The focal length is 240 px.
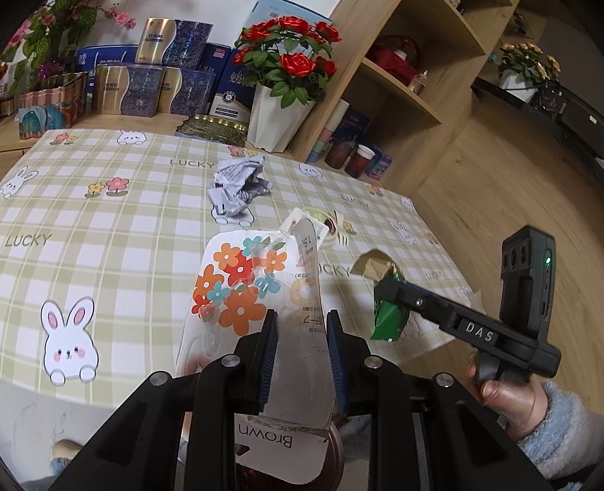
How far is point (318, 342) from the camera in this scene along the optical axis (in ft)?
0.40

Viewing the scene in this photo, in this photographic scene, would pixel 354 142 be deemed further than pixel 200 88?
Yes

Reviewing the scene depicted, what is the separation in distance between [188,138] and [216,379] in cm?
57.3

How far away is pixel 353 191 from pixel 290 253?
565 mm

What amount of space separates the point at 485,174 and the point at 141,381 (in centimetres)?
102.4

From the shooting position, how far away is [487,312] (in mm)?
621

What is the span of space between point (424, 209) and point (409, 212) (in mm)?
145

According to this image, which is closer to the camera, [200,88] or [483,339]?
[483,339]

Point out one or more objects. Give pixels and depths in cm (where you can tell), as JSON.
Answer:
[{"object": "checked tablecloth", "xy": [87, 236]}, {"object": "flat flower-print package", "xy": [240, 283], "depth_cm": 14.9}]

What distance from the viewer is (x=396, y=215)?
702mm

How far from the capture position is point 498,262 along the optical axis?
609 mm

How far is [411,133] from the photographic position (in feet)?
2.65

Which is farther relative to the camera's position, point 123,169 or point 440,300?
point 123,169

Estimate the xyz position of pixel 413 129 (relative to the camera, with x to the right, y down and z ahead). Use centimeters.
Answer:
(43.8, -45.8, 79.9)

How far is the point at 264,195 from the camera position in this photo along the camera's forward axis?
0.45 metres

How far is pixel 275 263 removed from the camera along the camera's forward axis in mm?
152

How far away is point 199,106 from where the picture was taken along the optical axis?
0.65 meters

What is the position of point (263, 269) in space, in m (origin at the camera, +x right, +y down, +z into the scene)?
(-0.024, 0.015, 0.151)
